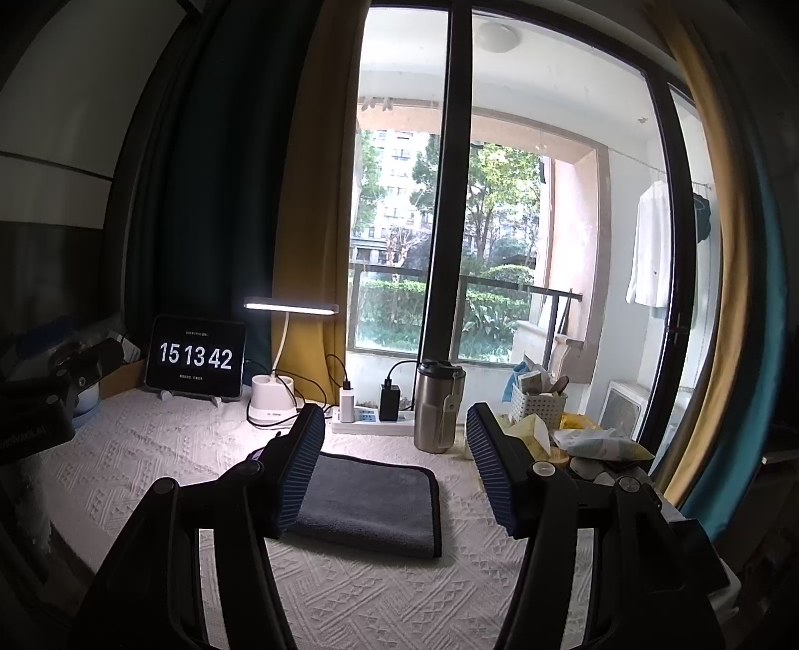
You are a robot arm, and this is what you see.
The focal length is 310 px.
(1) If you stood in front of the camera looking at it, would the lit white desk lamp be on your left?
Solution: no
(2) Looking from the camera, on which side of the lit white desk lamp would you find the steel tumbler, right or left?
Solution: right
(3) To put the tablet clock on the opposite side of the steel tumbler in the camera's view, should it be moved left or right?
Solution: right
